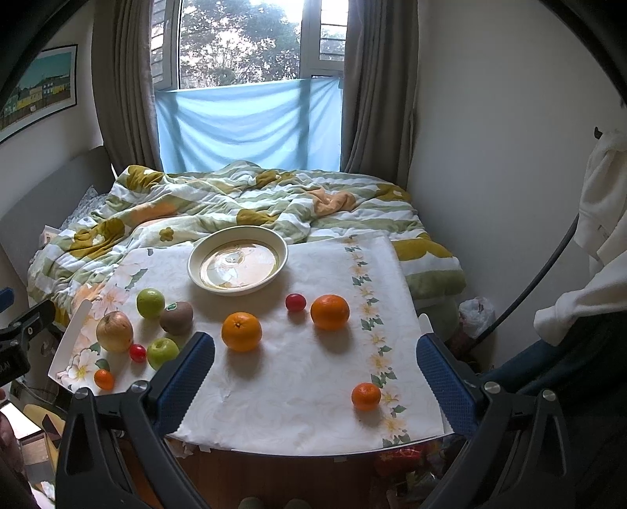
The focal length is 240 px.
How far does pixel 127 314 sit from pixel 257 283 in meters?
0.274

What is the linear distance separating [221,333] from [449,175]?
1098mm

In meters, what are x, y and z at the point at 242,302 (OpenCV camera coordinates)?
(-0.122, 0.060, 0.399)

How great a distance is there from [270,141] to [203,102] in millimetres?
568

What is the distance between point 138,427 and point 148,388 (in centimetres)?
2.0

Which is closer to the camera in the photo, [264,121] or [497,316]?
[497,316]

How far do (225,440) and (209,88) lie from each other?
1.775 m

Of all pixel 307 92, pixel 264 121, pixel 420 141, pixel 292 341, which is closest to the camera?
pixel 292 341

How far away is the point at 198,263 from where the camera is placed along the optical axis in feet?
1.474

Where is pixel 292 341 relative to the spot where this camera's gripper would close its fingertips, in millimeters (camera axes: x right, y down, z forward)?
(-34, 74, 219)

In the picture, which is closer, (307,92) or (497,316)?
(497,316)

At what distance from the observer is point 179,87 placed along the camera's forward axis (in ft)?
3.631

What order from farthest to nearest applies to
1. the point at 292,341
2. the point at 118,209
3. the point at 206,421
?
the point at 118,209, the point at 292,341, the point at 206,421

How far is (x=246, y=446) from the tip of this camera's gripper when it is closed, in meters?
0.218

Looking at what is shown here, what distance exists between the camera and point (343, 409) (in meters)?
0.270

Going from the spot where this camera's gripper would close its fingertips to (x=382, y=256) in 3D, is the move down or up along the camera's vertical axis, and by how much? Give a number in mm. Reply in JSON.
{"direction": "up", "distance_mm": 60}

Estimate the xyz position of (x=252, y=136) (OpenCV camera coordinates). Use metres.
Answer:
(-0.418, -0.889, 1.419)

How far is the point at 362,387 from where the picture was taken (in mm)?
269

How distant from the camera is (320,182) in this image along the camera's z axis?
1.238 m

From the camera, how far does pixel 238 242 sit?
1.688 feet

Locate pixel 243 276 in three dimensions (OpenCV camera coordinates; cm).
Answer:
(-13.2, 1.7, 43.9)

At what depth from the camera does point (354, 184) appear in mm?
1239

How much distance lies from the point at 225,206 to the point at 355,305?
78.8cm

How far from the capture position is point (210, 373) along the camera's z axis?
296 mm

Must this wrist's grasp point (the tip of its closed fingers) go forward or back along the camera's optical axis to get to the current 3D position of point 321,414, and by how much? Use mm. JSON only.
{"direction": "forward", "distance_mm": 135}

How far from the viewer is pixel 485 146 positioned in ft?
2.097
